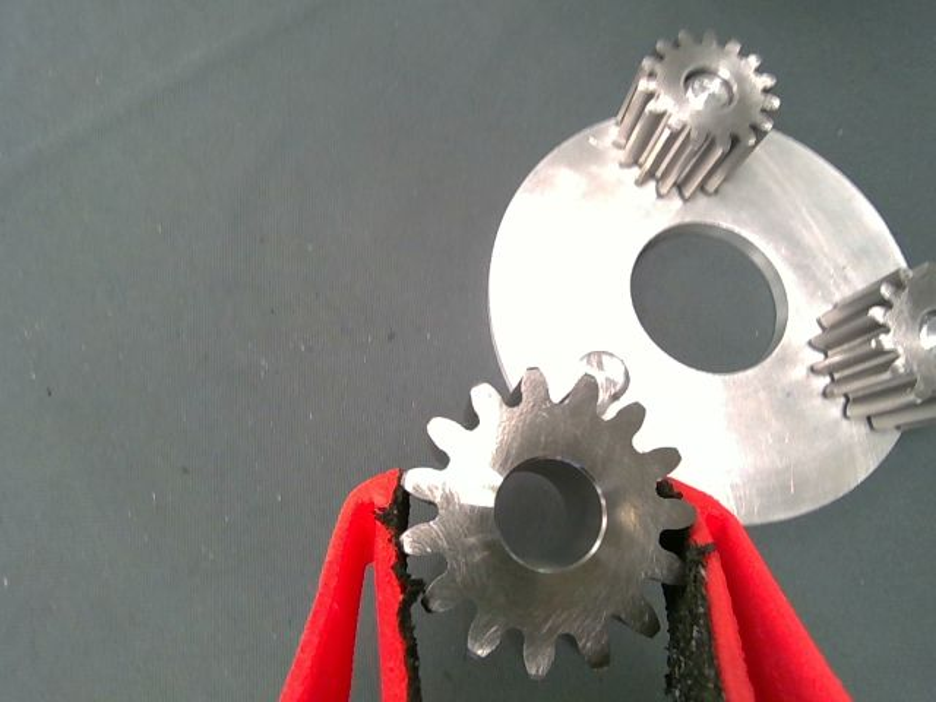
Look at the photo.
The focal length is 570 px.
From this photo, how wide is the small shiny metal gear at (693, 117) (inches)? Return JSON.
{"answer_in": 1.6}
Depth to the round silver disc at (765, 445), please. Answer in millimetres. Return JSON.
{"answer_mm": 161}
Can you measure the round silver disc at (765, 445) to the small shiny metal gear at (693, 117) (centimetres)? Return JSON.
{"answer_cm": 9.5}
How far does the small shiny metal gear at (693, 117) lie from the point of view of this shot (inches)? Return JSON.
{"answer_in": 6.3}
